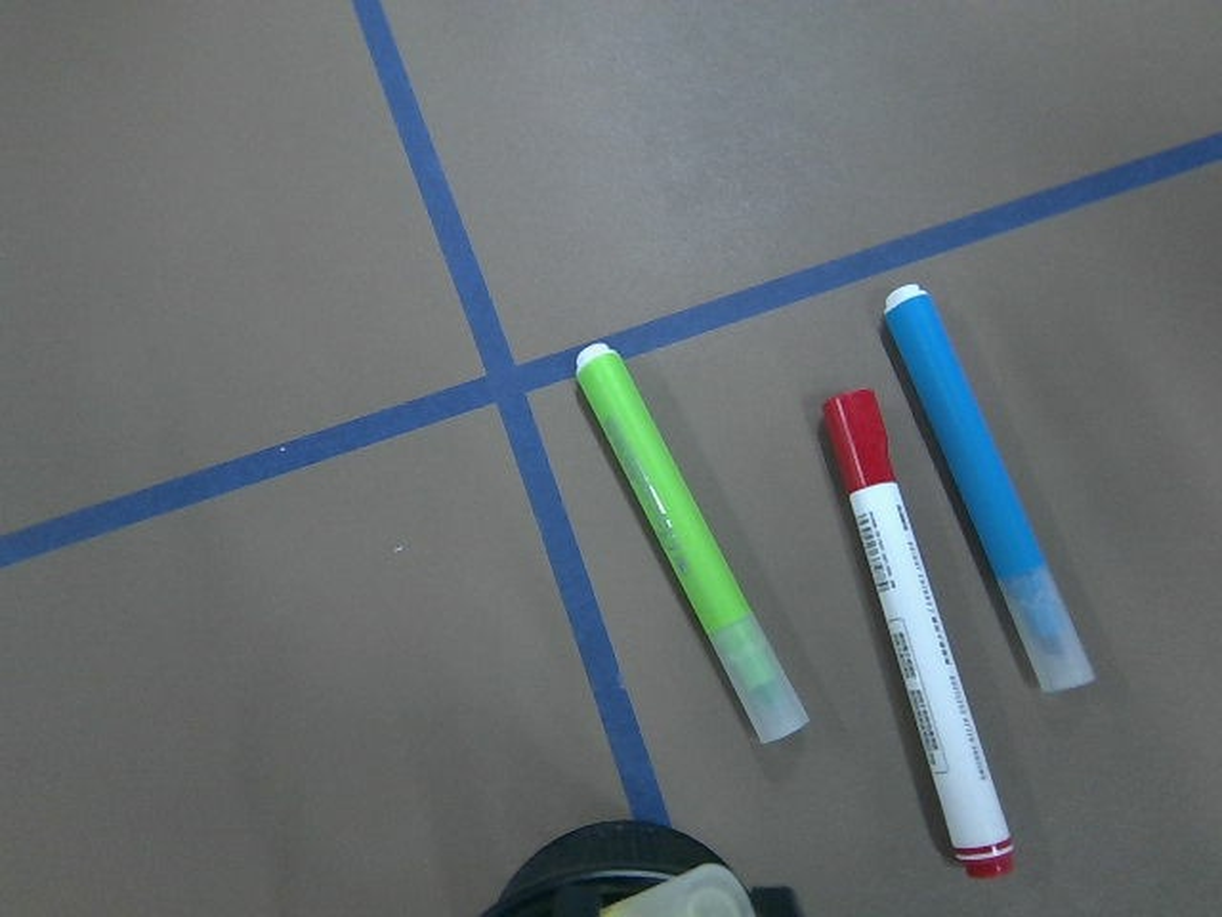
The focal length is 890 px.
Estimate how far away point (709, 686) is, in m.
0.27
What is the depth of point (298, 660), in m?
0.27
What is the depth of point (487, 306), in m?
0.30
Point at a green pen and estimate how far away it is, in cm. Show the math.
Pixel: (697, 562)
Endpoints: (586, 349), (786, 733)
Size in pixels = √((786 - 586)² + (733 - 349)²) = 433 px
True size ≈ 13.2 cm
Depth = focal length × true size / size in pixels = 890 × 13.2 / 433 = 27.1 cm
